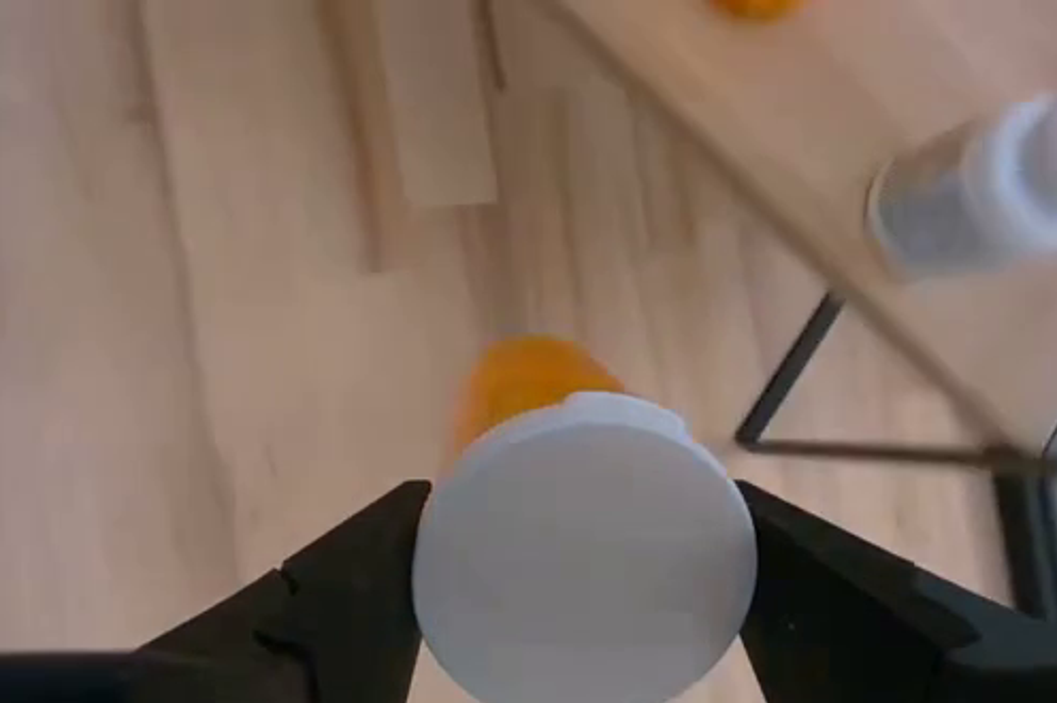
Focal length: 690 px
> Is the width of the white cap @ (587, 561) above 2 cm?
Yes
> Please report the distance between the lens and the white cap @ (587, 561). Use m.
0.081 m
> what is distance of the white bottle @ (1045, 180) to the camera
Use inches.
5.8 in
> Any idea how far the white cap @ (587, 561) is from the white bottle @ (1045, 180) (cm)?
13.9 cm
